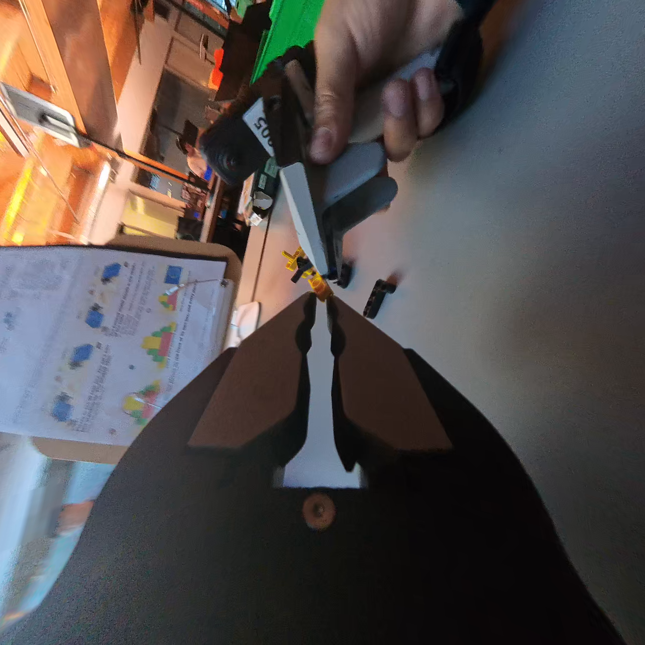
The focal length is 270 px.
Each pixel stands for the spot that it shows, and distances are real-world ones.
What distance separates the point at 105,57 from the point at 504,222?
682.9cm

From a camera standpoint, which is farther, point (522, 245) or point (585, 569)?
point (522, 245)

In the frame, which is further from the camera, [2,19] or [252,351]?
[2,19]

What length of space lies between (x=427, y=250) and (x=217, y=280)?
33.9cm

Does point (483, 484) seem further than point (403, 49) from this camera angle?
No

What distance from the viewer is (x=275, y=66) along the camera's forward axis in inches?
6.64

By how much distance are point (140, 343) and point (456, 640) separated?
464mm

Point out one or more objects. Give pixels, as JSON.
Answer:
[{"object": "small yellow lego connector", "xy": [320, 288]}]

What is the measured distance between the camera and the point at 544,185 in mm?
128

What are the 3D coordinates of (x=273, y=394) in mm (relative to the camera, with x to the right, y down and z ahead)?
(-14, 21, 78)

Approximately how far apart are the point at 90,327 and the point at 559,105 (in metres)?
0.549

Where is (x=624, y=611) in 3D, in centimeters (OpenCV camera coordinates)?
(9.2, 8.8, 8.3)

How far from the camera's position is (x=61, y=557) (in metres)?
3.770

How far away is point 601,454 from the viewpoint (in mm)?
94

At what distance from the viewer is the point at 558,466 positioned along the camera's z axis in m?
0.103

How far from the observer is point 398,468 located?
0.061 m

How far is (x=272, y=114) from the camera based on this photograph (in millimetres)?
155

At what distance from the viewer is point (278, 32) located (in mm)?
343
